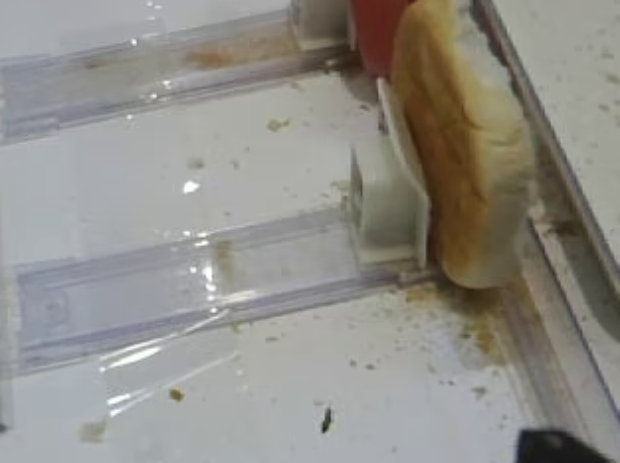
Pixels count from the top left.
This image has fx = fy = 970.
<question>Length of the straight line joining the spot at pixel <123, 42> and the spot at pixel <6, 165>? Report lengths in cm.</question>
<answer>Around 7.3 cm</answer>
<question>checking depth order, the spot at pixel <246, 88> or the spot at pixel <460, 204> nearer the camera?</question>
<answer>The spot at pixel <460, 204></answer>
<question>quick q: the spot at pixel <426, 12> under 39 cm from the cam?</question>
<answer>Yes</answer>
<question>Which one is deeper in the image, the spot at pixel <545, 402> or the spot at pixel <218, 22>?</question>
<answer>The spot at pixel <218, 22></answer>
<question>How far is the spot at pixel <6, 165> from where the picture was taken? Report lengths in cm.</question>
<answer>Around 36.0 cm</answer>
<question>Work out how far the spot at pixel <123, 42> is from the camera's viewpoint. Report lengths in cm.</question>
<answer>Around 39.5 cm</answer>
